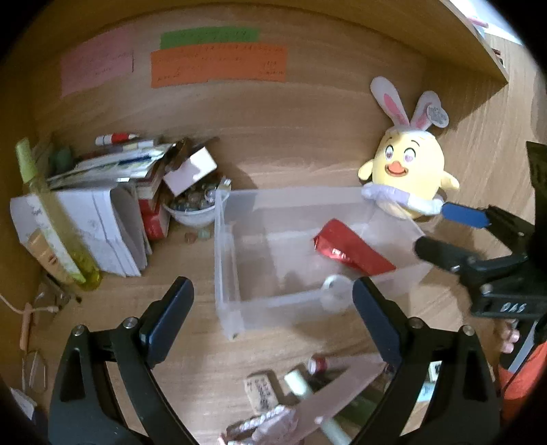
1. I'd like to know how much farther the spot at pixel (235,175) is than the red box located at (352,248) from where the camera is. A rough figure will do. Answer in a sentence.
Subtracting the depth of the red box located at (352,248) from that of the spot at pixel (235,175) gives 9cm.
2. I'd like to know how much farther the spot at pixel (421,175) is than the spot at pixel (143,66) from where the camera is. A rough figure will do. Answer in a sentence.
Subtracting the depth of the spot at pixel (143,66) from that of the spot at pixel (421,175) gives 9cm.
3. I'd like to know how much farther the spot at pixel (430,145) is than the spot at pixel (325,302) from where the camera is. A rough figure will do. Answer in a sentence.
Subtracting the depth of the spot at pixel (325,302) from that of the spot at pixel (430,145) gives 10cm.
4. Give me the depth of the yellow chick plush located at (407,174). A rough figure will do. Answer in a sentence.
The yellow chick plush located at (407,174) has a depth from the camera of 30cm.
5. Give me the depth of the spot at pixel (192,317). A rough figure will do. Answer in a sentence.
The range from the camera to the spot at pixel (192,317) is 21cm.
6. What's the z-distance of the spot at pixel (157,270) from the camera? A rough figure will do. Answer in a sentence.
From the lens, the spot at pixel (157,270) is about 25cm away.
